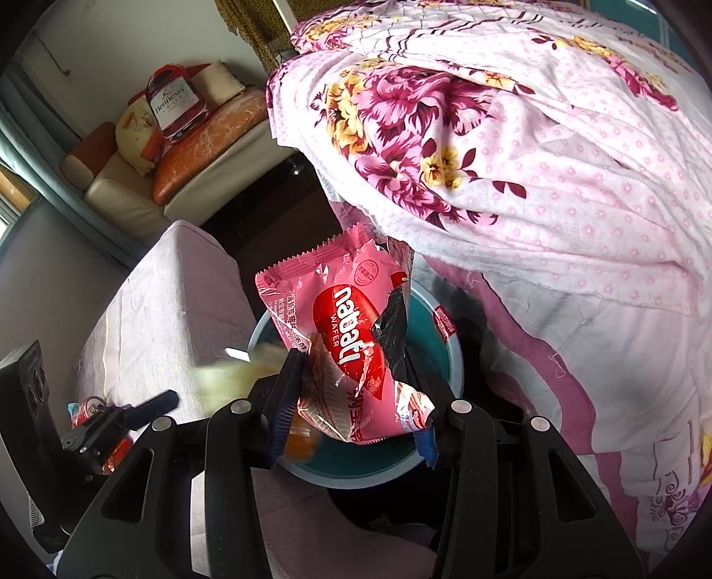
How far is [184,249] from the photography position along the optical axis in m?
0.397

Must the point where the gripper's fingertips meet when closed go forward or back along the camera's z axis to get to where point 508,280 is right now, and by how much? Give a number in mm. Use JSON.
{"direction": "forward", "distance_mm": 64}

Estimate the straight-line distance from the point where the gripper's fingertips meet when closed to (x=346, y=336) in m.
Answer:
0.023

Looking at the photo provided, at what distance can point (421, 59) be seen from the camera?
24.1cm

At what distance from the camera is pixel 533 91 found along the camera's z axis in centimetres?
14.0

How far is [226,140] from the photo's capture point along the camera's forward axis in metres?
0.877

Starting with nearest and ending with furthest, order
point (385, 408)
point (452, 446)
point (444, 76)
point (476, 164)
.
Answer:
1. point (452, 446)
2. point (385, 408)
3. point (476, 164)
4. point (444, 76)

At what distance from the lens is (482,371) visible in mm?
377

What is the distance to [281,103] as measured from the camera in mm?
474

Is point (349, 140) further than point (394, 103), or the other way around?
point (349, 140)

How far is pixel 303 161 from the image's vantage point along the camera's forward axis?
121.2cm

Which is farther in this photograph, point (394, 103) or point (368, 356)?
point (394, 103)

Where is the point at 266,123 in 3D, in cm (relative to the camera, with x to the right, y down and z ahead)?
(-33.7, -65.3, 90.9)

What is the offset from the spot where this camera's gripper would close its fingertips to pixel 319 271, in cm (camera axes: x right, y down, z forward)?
(-1.7, -4.4, 0.1)

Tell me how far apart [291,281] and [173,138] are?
1.359 meters

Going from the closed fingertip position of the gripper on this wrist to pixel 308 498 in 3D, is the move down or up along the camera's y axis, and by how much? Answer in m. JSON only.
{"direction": "down", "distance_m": 0.193}

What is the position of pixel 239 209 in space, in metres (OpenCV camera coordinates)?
(-0.567, -0.394, 1.262)

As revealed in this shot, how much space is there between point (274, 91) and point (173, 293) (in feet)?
1.549

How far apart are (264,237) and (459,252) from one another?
1.056 meters

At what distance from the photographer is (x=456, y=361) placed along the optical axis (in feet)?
0.726

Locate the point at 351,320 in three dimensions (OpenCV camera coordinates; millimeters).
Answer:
(0, 14, 115)

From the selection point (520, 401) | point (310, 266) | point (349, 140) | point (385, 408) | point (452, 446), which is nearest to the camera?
point (452, 446)

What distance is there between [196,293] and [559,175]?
420 millimetres

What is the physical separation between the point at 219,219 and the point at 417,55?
124.0cm

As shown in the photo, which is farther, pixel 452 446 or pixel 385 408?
pixel 385 408

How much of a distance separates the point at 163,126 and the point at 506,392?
159.1 cm

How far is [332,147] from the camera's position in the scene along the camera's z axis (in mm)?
344
